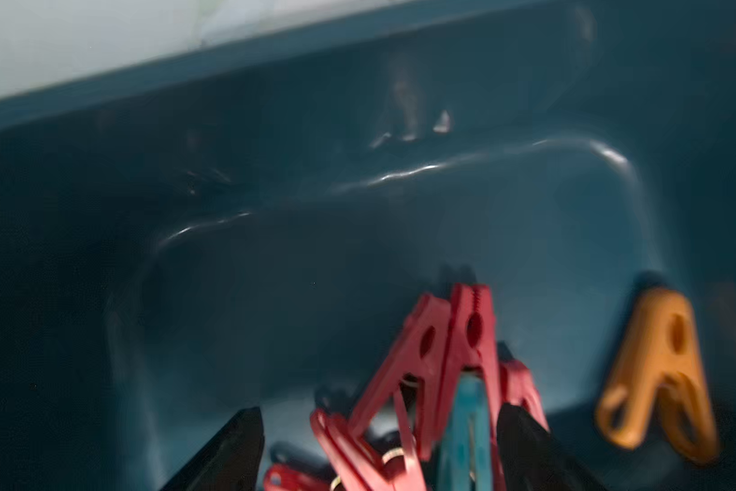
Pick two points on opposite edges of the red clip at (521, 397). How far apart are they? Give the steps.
Physical span ≈ 1.3 cm
Edge pixels: (505, 402), (538, 393)
Span in the image = √((538 - 505)² + (402 - 393)²) = 34 px
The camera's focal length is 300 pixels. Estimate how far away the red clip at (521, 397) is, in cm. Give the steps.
Distance from the camera = focal length × physical span / span in the image = 300 × 1.3 / 34 = 11.5 cm
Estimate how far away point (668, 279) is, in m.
0.12
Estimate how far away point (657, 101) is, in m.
0.10
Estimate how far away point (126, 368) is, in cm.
11.4
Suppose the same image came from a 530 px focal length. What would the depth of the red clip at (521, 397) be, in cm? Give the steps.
Distance from the camera = focal length × physical span / span in the image = 530 × 1.3 / 34 = 20.3 cm
